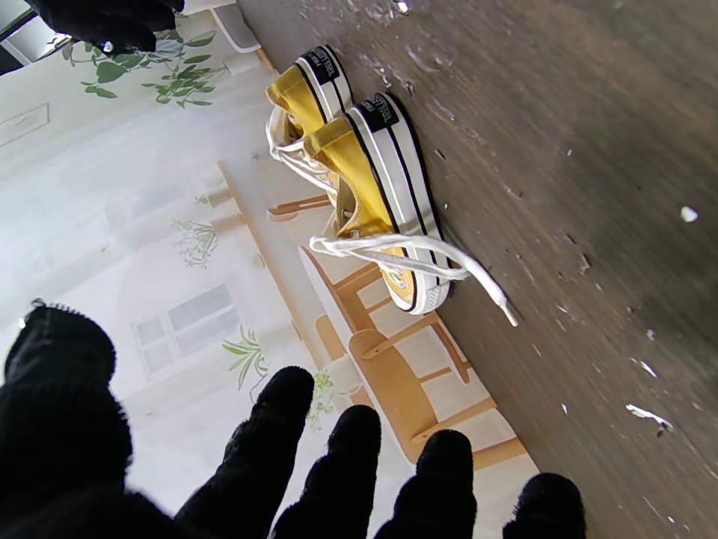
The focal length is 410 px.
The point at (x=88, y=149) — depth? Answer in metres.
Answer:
0.671 metres
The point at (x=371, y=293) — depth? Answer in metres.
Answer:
0.536 metres
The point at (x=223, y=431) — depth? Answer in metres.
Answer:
0.489 metres
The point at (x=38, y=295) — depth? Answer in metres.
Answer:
0.571 metres
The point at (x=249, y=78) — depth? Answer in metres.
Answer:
0.719 metres
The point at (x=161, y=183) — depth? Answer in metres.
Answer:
0.634 metres
